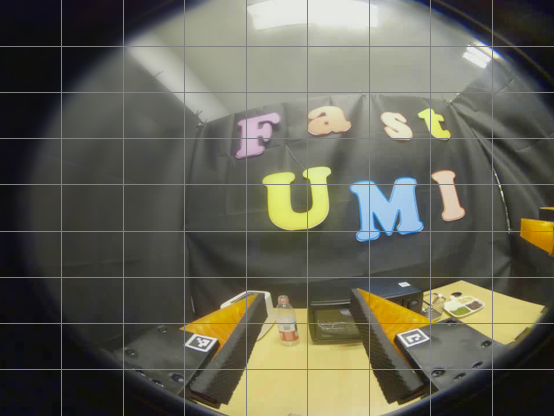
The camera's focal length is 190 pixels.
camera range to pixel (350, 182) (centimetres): 88.0
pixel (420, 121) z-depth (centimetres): 82.8
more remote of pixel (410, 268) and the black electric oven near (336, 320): pixel (410, 268)
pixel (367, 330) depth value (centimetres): 8.0
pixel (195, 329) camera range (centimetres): 8.2
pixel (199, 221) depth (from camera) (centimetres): 101.4
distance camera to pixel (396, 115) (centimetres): 87.3
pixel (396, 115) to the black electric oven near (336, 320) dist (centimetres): 131.3
